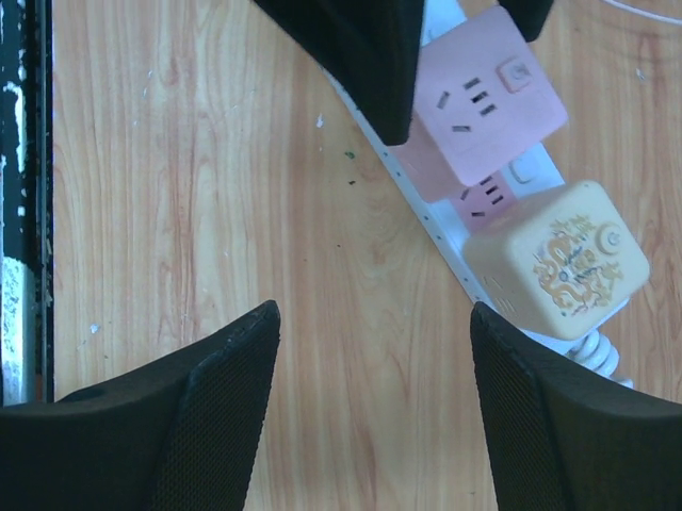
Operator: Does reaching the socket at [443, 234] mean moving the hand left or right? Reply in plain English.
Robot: The socket at [443, 234] is positioned to the gripper's right.
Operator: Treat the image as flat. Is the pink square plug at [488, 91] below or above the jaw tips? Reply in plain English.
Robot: In the image, the pink square plug at [488, 91] is above the jaw tips.
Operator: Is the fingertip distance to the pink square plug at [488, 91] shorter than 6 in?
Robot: Yes
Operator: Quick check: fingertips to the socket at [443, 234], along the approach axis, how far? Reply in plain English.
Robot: Along where the gripper points, the separation between its tips and the socket at [443, 234] is 9 cm.
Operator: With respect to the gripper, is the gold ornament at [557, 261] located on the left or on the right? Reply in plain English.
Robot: To grasp the gold ornament at [557, 261], the jaws have to slide right.
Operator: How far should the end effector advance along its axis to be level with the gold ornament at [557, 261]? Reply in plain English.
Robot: Projected onto the approach axis, the distance from the fingertips to the gold ornament at [557, 261] comes to 4 cm.
